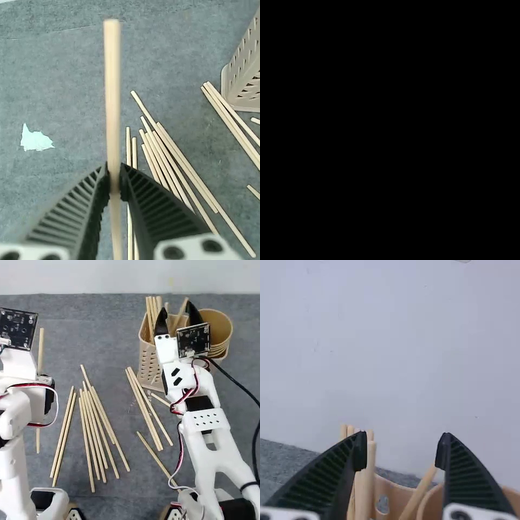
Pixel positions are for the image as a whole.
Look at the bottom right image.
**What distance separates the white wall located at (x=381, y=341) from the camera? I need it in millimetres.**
Roughly 348 mm

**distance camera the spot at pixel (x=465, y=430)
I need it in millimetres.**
Roughly 376 mm

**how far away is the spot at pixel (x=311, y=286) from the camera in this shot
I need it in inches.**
Roughly 13.3 in

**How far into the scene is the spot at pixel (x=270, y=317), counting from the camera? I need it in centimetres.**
Roughly 36.1 cm

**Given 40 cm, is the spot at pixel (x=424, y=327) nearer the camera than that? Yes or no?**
Yes

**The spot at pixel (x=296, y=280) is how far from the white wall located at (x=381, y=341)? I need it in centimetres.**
Roughly 14.3 cm

